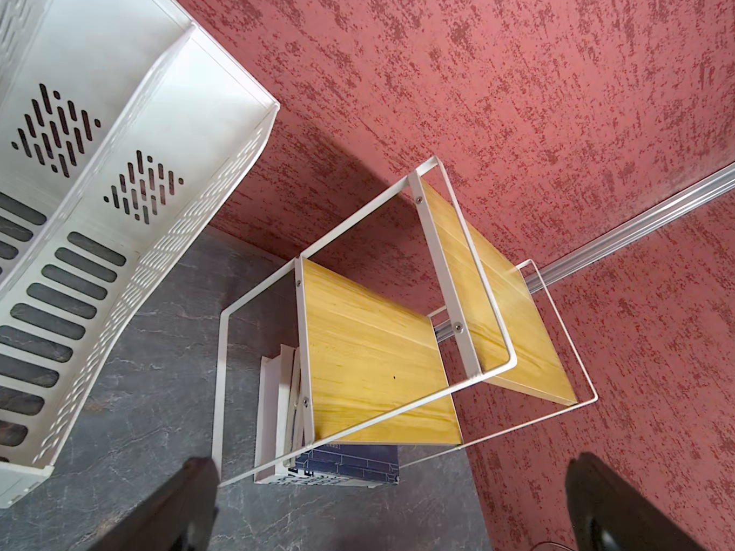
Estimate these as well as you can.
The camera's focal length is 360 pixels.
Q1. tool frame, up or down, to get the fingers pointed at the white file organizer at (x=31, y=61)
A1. up

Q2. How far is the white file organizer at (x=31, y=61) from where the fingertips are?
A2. 41.6 cm

